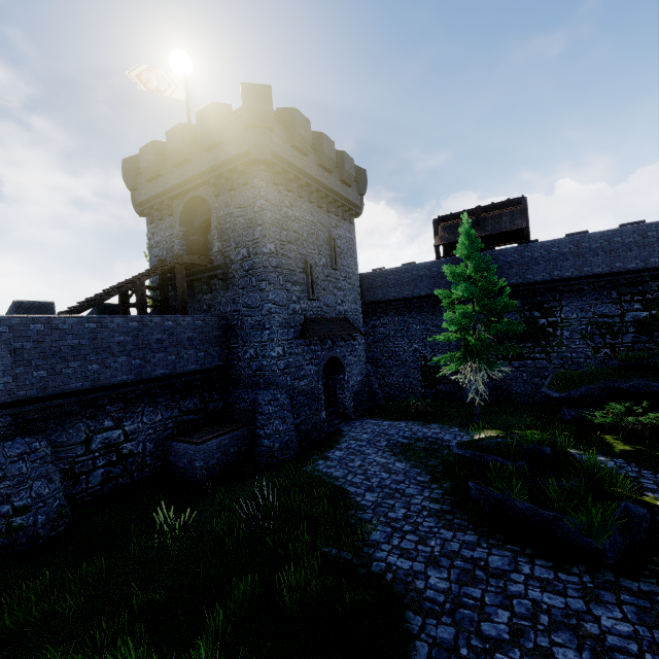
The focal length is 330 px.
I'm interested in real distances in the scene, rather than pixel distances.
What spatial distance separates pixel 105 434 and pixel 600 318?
26.7m

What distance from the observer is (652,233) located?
1856 cm

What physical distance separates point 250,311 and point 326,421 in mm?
7918

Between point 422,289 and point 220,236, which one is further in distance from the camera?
point 422,289

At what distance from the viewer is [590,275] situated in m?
20.0

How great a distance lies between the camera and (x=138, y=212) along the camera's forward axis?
20.4m

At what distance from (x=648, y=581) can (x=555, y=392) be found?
41.8 feet

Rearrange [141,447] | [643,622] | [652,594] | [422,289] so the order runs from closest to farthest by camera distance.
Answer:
[643,622] → [652,594] → [141,447] → [422,289]

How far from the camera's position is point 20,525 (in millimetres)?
9266

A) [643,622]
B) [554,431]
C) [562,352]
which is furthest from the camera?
[562,352]

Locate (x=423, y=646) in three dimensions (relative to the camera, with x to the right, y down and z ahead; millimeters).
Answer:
(1549, 5206, 5418)

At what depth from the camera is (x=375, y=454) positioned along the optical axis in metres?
14.2

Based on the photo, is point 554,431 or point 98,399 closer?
point 98,399

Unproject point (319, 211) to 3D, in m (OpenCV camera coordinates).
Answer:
(-0.59, -7.07, 19.77)

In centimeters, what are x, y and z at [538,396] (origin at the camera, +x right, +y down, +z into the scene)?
(1400, 453, 2212)

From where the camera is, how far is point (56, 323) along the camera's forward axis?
431 inches

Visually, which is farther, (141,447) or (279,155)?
(279,155)

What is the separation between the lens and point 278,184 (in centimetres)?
1633

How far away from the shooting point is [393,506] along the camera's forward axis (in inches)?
389

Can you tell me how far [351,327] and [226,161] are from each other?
11582 mm

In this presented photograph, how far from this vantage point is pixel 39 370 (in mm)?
10492

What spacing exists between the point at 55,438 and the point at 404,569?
38.3 ft

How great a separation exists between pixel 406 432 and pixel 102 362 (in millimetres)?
13701
